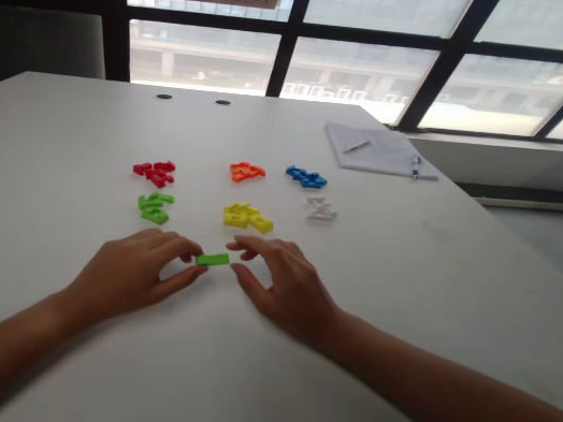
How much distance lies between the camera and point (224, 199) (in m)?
0.58

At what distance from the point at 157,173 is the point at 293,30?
1278mm

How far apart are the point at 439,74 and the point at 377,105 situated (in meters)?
0.37

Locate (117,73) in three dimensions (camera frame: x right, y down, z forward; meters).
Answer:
(-0.800, -0.888, 1.406)

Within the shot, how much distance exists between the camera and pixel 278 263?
0.36m

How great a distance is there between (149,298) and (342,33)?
1685 millimetres

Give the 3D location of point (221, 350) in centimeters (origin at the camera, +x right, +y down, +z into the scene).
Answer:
(-6.1, 17.0, 35.6)

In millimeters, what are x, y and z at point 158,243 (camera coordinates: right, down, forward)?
(-127, 45, 346)

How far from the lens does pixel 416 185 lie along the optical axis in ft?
2.58

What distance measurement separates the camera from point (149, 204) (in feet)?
1.70

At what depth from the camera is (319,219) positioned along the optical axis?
598 mm

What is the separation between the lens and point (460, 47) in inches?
66.16

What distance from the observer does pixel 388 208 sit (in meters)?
0.68

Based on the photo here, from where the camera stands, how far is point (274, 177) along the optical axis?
2.279 ft

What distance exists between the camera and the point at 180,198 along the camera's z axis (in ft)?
1.84
